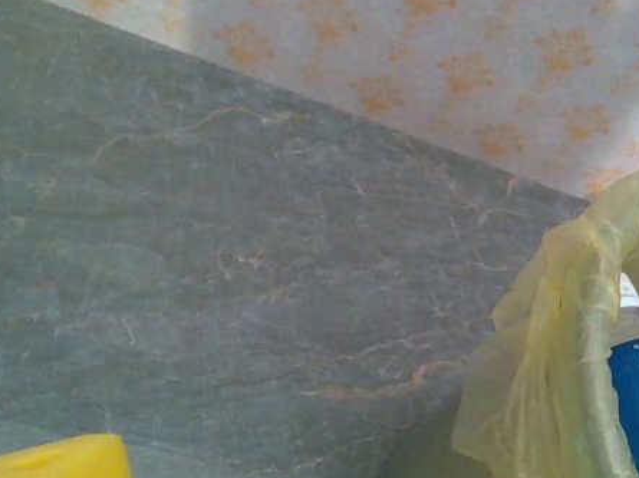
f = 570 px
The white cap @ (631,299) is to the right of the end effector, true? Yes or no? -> Yes
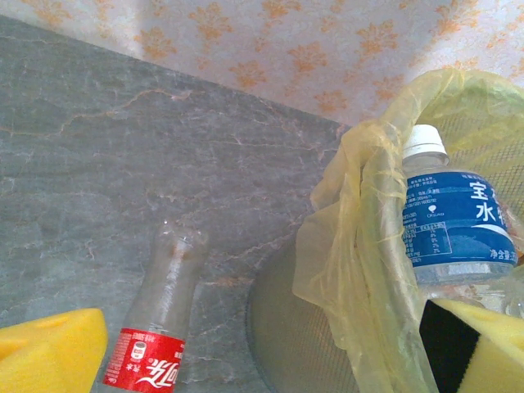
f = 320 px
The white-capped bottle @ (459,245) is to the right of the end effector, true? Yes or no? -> Yes
